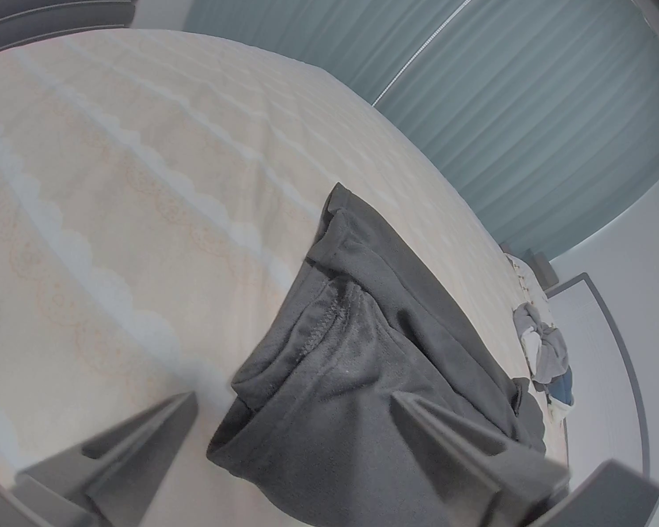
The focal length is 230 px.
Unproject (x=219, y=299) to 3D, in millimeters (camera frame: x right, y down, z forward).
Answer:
(-53, 17, 101)

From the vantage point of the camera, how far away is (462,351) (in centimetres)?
20.8

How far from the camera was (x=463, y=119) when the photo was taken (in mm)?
1218

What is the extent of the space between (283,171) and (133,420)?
0.672 ft

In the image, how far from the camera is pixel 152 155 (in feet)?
0.389

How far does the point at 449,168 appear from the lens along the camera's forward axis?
142.0 centimetres

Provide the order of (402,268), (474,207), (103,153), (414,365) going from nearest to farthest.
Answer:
(103,153)
(414,365)
(402,268)
(474,207)

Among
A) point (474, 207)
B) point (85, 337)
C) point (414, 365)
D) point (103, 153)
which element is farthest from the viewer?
point (474, 207)

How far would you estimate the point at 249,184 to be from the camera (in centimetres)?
16.0

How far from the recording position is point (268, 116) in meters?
0.250

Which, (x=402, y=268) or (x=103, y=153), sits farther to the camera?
(x=402, y=268)

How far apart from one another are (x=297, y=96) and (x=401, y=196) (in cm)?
26.6

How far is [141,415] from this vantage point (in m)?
0.052

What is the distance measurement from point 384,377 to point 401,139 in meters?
0.946

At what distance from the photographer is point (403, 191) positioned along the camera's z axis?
0.401 m

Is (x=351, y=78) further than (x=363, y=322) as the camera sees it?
Yes

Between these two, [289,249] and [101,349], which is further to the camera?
[289,249]

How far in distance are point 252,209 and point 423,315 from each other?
0.163 metres

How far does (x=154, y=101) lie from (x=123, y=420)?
0.244 meters

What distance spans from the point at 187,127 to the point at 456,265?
1.377ft

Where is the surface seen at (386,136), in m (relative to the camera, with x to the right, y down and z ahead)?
(0.183, -0.387, 0.662)

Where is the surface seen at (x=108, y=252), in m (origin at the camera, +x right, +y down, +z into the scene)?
(-0.100, -0.008, 0.076)

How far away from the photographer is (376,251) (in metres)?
0.204
